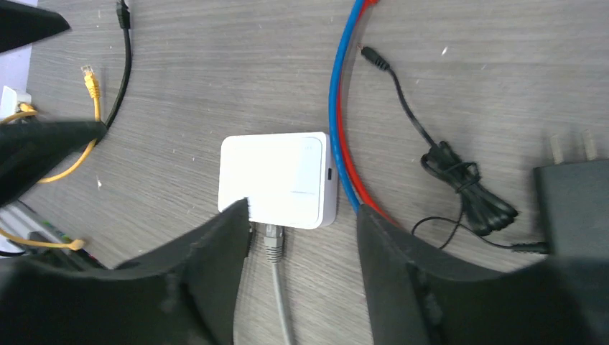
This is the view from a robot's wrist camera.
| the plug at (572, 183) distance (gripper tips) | 0.129 metres |
